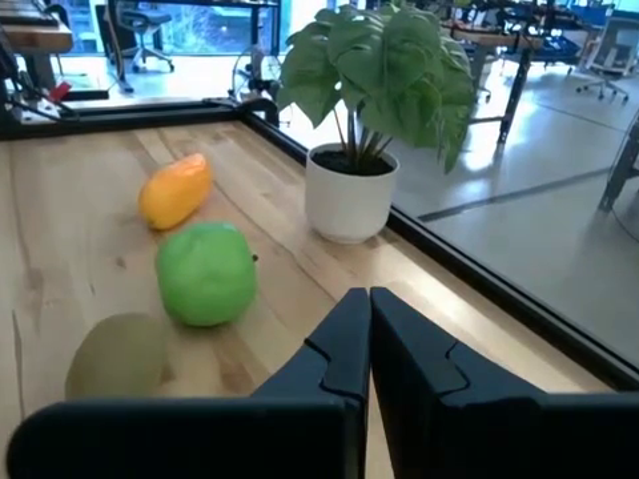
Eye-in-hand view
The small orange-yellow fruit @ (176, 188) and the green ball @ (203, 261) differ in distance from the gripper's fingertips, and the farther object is the small orange-yellow fruit.
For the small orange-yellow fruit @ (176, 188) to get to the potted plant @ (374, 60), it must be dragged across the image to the right.
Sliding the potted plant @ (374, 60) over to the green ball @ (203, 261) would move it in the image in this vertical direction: down.
